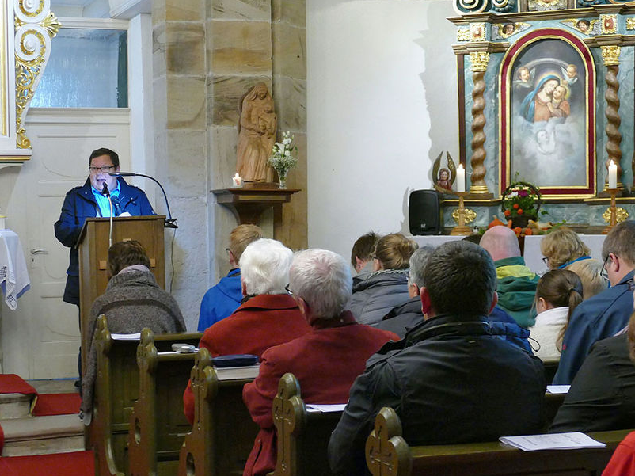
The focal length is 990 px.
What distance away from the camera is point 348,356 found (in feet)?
10.3

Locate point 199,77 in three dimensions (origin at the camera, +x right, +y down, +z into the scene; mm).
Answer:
(-996, -1362, 8454)

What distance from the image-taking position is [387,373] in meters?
2.47

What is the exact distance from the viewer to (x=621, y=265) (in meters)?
3.70

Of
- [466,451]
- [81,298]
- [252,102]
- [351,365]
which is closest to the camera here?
[466,451]

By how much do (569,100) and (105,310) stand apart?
602 cm

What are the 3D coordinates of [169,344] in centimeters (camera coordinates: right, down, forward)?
(-73, 52, 491)

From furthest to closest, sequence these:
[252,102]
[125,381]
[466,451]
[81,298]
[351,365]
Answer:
[252,102]
[81,298]
[125,381]
[351,365]
[466,451]

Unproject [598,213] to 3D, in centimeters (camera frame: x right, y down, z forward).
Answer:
(270, -24, 951)

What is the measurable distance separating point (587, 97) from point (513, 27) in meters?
1.03

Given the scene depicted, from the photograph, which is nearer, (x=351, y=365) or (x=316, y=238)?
(x=351, y=365)

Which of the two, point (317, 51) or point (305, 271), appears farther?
point (317, 51)

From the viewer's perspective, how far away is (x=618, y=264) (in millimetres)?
3707

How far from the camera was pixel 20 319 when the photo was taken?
8.64 m

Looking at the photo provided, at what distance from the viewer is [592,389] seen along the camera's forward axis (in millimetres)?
2592

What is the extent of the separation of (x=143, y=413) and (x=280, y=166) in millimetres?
4138

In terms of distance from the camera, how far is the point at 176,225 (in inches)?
314

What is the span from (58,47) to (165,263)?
7.50 ft

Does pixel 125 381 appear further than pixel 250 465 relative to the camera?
Yes

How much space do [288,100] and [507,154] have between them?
2460mm

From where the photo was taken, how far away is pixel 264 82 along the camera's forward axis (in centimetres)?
852

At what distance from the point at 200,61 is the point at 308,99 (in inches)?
62.0

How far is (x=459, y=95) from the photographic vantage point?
1000cm
